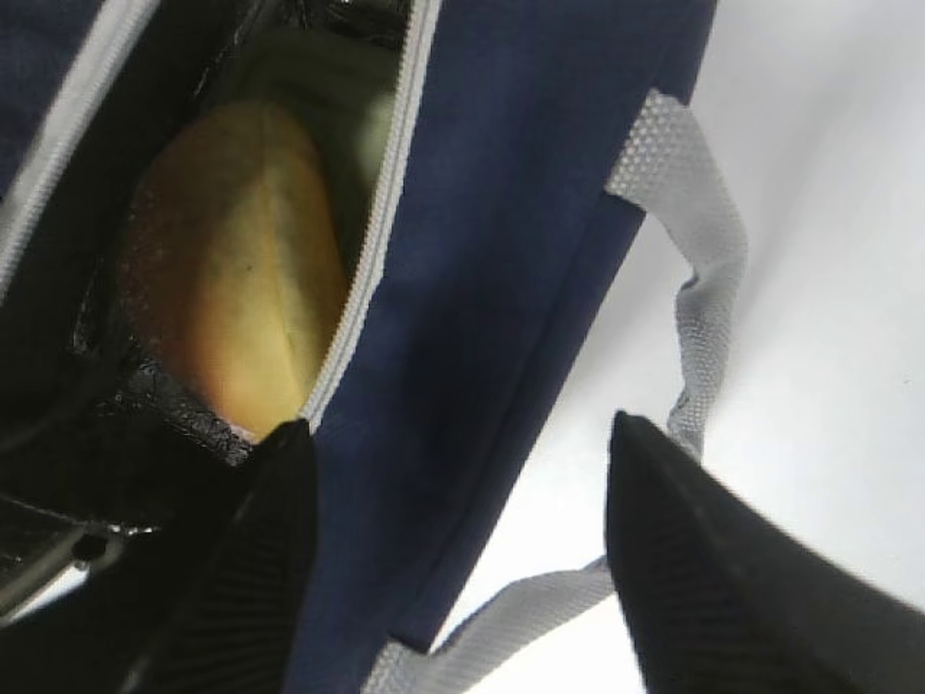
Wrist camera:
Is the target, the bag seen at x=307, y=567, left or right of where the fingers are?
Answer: Left
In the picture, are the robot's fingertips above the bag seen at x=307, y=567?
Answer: Yes
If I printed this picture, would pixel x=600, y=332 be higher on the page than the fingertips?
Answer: Yes
